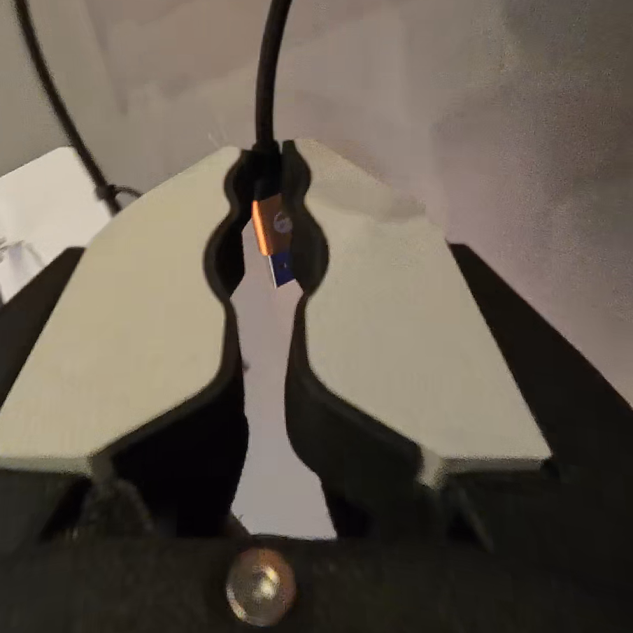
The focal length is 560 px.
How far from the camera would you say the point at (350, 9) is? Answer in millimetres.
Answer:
182mm
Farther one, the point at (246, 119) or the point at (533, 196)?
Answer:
the point at (246, 119)
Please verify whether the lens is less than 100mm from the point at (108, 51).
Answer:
nope
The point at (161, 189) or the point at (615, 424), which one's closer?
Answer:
the point at (615, 424)
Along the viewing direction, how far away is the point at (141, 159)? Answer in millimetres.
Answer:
275mm
